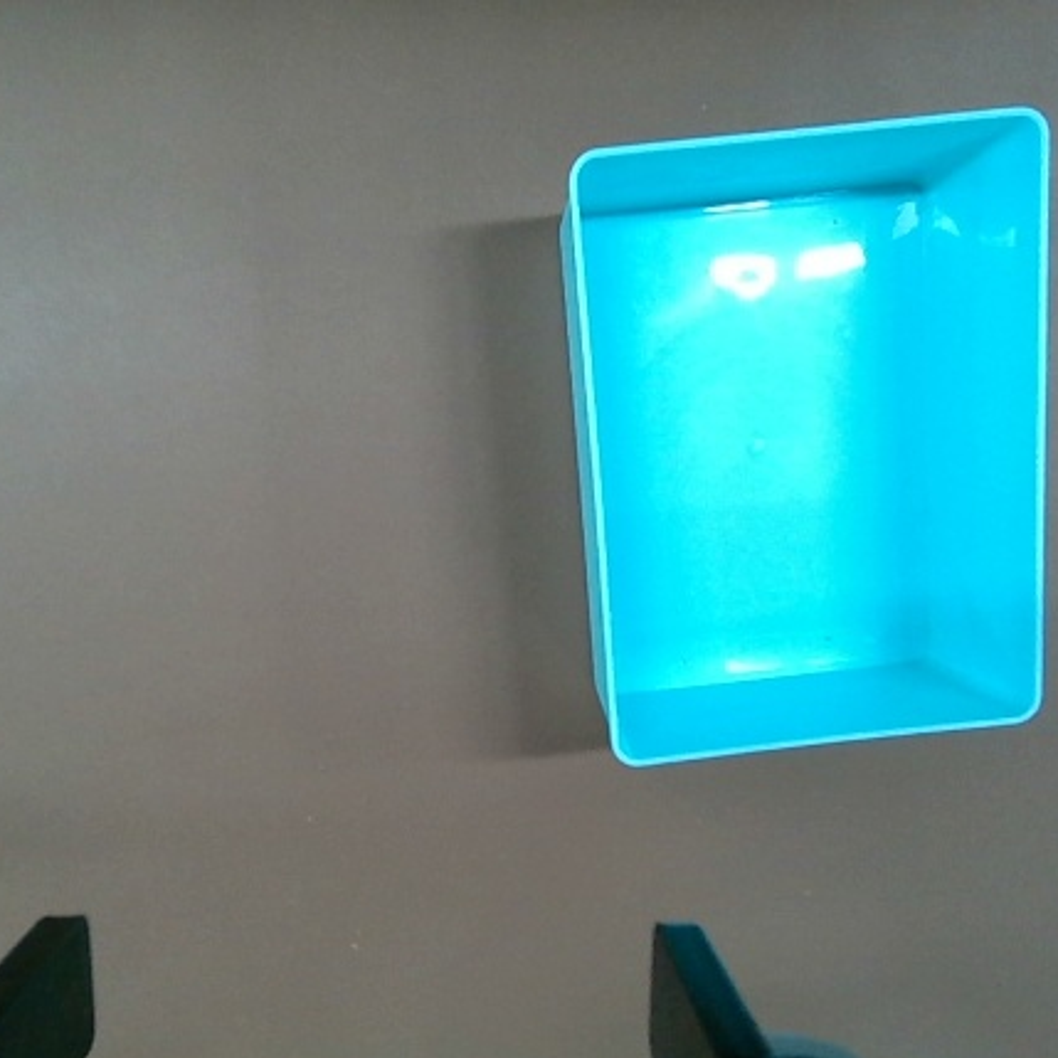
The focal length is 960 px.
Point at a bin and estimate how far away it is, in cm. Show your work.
Location: (995, 445)
Edge pixels: (797, 132), (853, 739)
Apparent size = √((853 − 797)² + (739 − 132)²) = 610 px
Actual size ≈ 32.2 cm
Depth = focal length × actual size / apparent size = 960 × 32.2 / 610 = 50.7 cm
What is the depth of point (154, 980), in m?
0.648
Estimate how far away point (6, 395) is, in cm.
57.8
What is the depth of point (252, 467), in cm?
59.0
